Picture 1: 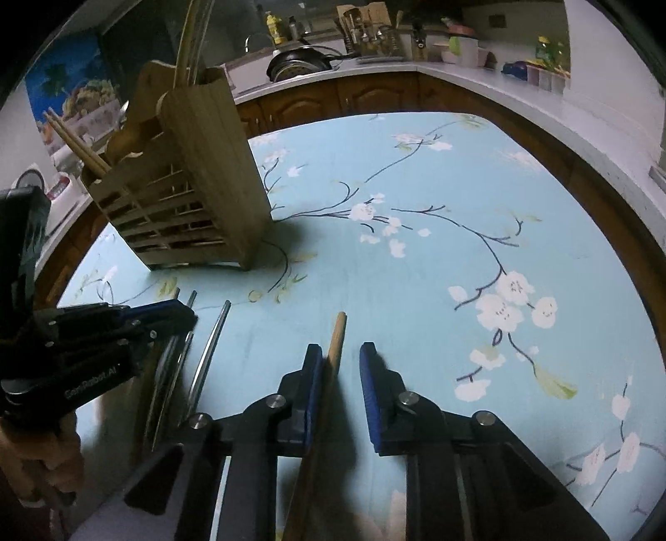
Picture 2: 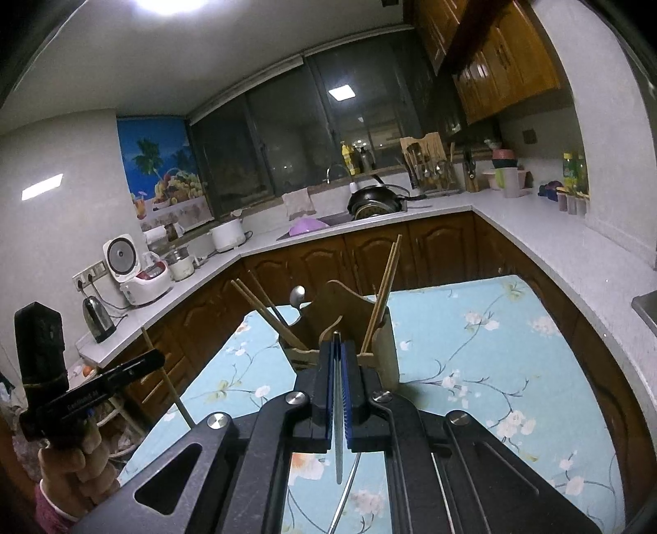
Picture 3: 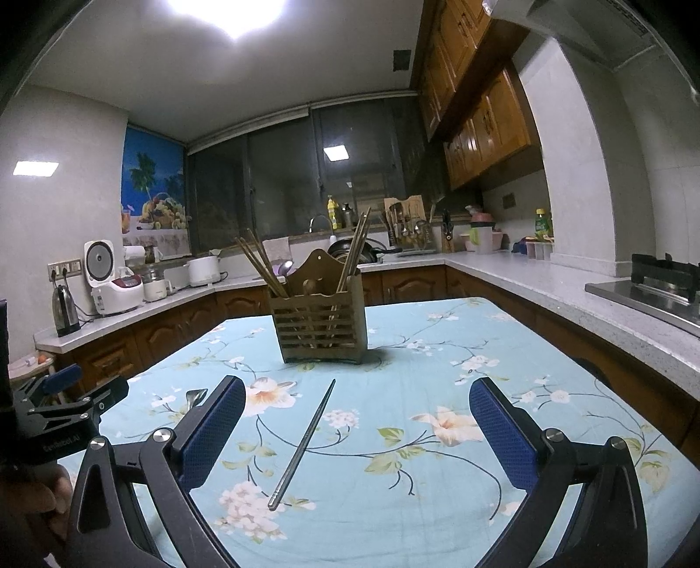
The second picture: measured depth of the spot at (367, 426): 0.068 metres
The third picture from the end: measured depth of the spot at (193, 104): 0.099 metres
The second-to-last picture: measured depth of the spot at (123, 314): 0.945 metres
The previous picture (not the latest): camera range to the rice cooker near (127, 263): 1.012 metres
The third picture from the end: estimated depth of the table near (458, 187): 0.187 metres
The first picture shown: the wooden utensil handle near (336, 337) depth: 0.127 metres
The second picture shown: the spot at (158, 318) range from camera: 0.880 metres
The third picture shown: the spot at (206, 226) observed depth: 2.119 metres
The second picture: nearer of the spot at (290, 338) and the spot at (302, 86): the spot at (290, 338)
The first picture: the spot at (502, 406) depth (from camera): 0.087 metres
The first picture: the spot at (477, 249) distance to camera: 0.144 metres
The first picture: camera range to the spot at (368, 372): 0.092 metres
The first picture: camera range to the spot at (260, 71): 1.133 metres
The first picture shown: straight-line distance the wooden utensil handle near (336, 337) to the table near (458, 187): 0.160 metres
